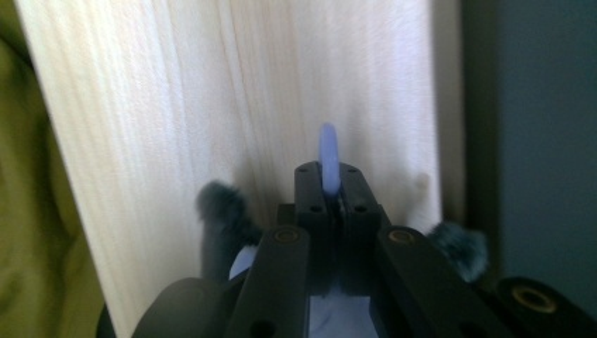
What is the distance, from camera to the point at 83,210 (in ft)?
0.457

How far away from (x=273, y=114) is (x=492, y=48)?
0.079m

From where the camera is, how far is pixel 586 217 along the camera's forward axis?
112 mm

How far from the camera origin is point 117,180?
0.440ft

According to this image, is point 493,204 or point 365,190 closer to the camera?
point 365,190

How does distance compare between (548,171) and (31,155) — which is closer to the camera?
(548,171)

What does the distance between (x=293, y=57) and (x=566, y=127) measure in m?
0.099

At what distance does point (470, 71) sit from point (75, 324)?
11.89 inches

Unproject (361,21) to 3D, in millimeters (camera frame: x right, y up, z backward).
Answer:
(22, 51, -106)

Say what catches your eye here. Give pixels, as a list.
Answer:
- thin blue ring [327, 165]

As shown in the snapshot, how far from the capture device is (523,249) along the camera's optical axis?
11.8cm

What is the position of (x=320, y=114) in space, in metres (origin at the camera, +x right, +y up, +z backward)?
(0.008, 0.020, -0.116)

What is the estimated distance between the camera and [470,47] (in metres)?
0.103

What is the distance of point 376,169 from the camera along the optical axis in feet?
0.388

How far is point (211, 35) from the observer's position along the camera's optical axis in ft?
0.374

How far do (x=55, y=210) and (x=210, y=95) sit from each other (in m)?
0.155

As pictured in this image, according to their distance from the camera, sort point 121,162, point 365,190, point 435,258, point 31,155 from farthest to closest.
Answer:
point 31,155 > point 121,162 > point 365,190 > point 435,258

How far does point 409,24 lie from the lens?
10.4 cm
